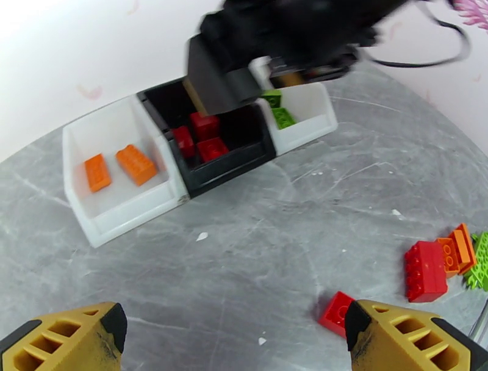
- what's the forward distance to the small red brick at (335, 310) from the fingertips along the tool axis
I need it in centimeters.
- 6.8 cm
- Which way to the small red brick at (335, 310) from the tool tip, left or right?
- right
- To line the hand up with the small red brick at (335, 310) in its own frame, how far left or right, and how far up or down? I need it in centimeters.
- right: 8.6 cm, then down: 10.0 cm
